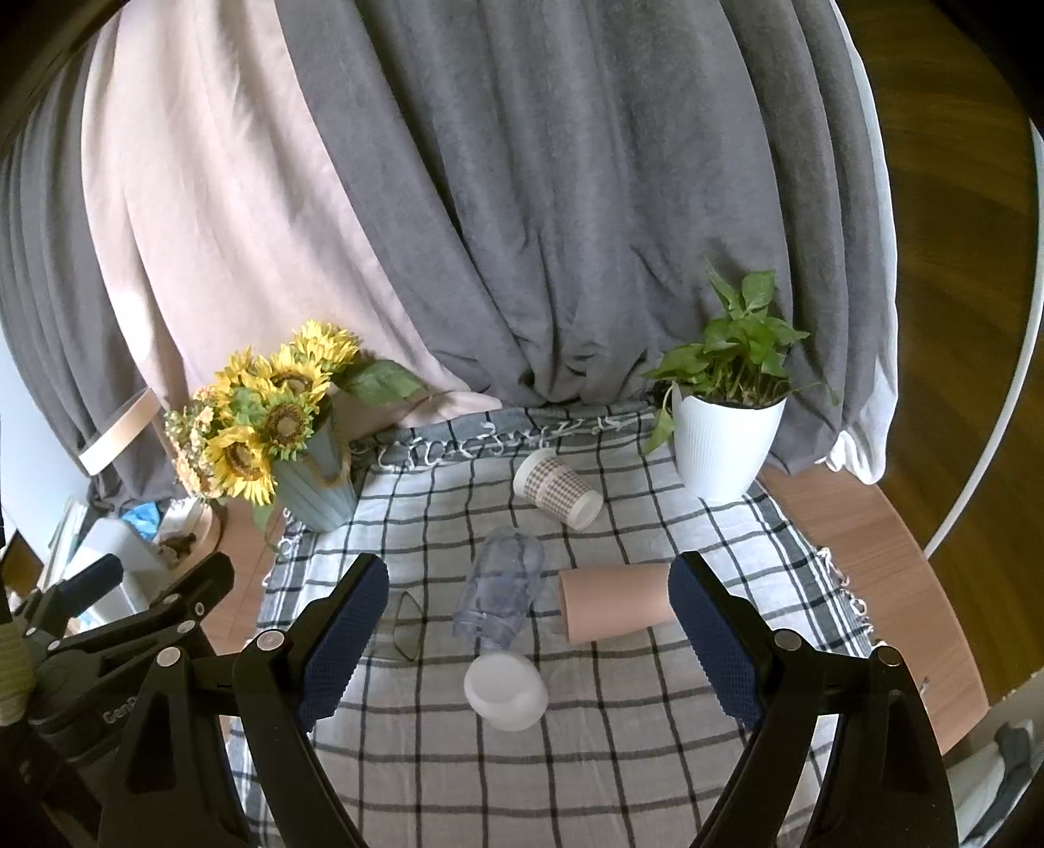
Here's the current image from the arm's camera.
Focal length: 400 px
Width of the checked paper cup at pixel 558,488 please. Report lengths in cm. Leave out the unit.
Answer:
5.8
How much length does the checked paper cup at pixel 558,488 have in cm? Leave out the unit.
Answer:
10.7
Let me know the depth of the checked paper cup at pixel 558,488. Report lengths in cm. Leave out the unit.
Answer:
45.2
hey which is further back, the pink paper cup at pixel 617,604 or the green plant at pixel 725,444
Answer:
green plant
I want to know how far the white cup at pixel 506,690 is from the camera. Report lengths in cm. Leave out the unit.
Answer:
27.4
